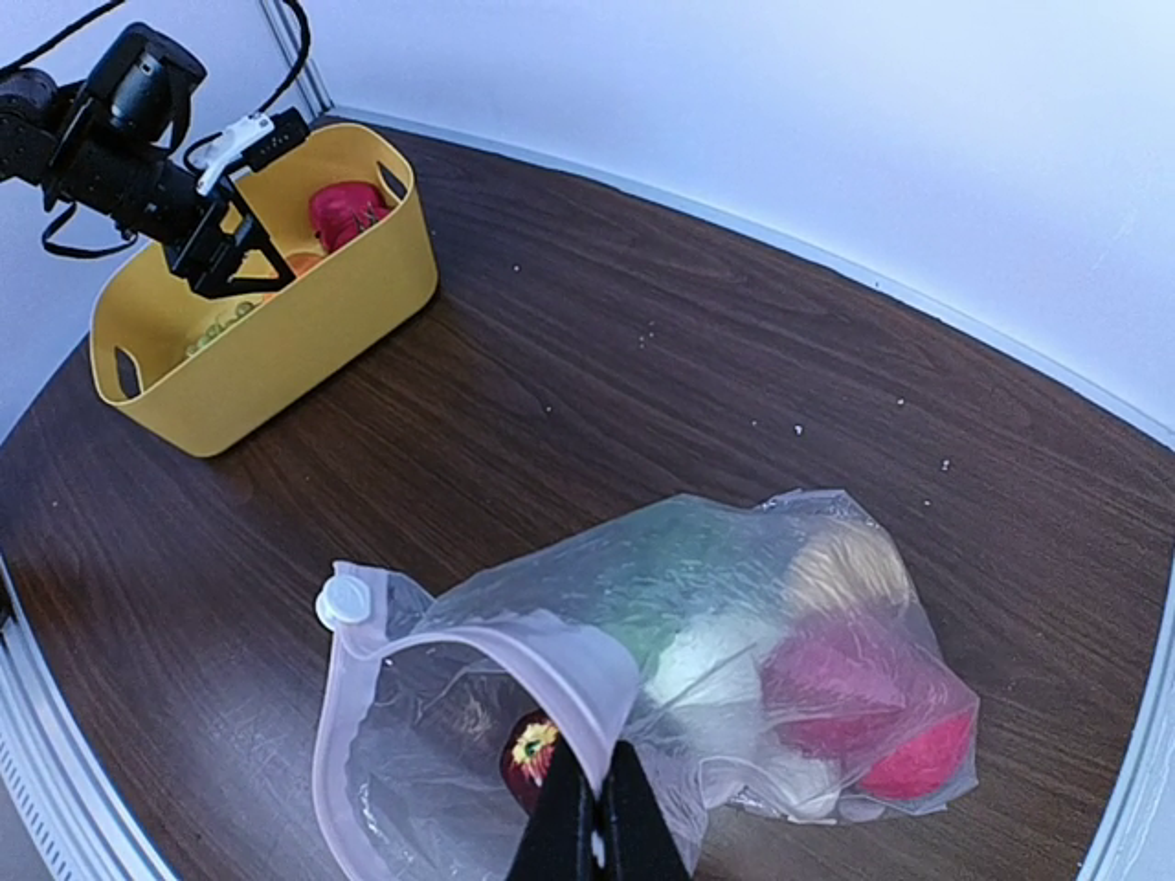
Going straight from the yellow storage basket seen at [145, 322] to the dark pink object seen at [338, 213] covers 222 mm.
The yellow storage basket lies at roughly 487 mm from the camera.
